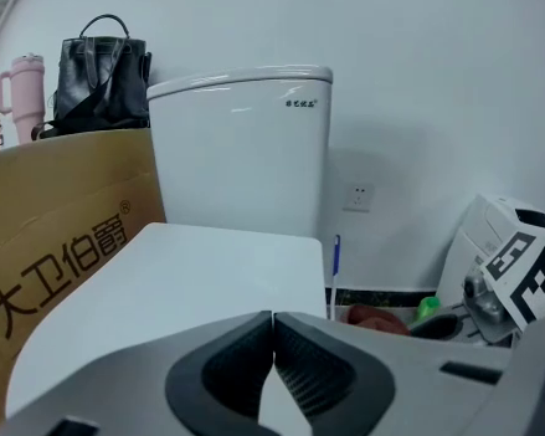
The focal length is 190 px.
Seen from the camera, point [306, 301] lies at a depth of 211 mm.
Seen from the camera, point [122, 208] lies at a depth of 382 mm.
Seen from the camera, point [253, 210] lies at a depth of 358 mm.
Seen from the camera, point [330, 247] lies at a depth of 598 mm.
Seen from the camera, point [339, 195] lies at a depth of 531 mm.
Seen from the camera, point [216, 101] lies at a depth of 288 mm.
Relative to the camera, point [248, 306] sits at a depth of 209 mm.
